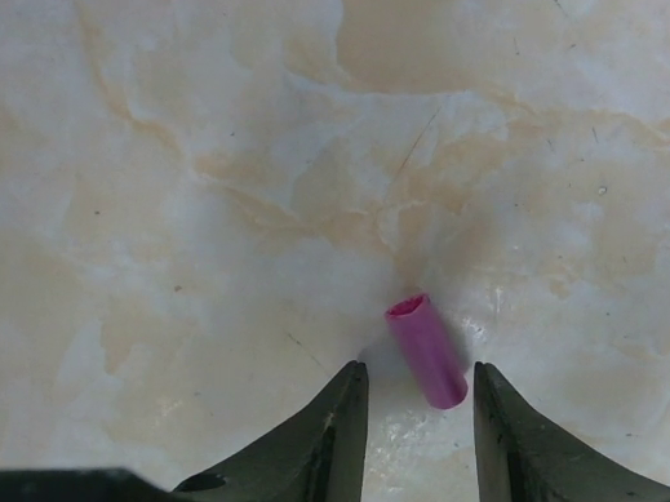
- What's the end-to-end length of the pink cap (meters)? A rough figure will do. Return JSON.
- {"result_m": 0.03}
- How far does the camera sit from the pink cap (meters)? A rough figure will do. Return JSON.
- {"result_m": 0.15}
